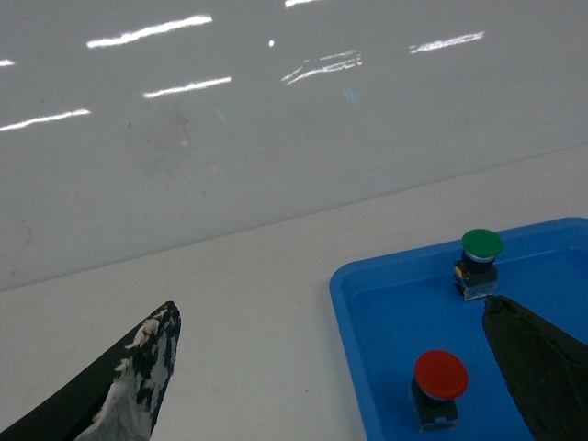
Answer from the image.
Find the gripper displacement, left-right and up-down in the camera view, that aligns it with the shallow blue tray located at (367,313). (in inches) Answer: 2.6 in right, then 8.5 in down
How far ahead of your fingertips is the shallow blue tray located at (367,313), counting only the way the gripper faces? (in inches) Answer: 8.8 in
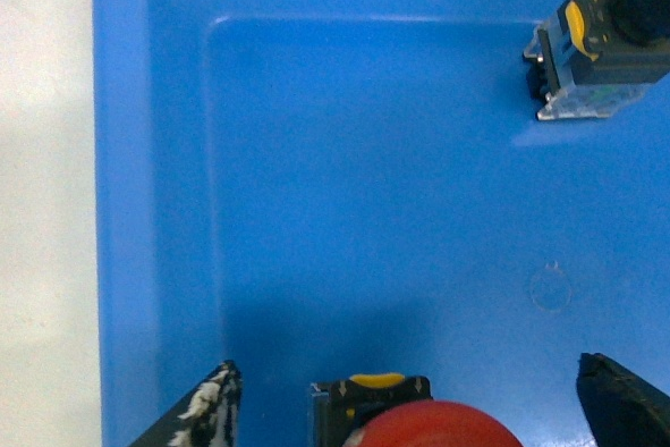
Find the gripper displacement, left-right and up-down in the camera view, that aligns it with the shallow blue tray located at (340,193). (in inches) Answer: 0.7 in left, then 0.6 in up
How far ahead of your fingertips is the shallow blue tray located at (340,193), counting only the way the gripper faces? (in inches) Answer: 2.7 in
